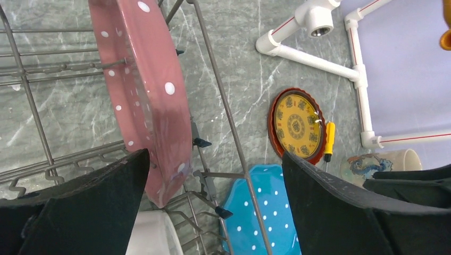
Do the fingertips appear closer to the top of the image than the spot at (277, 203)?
Yes.
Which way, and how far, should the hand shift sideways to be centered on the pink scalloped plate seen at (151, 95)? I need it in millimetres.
Maybe 30 millimetres to the left.
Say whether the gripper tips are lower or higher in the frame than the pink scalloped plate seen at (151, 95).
In the frame, the gripper tips appear lower than the pink scalloped plate seen at (151, 95).
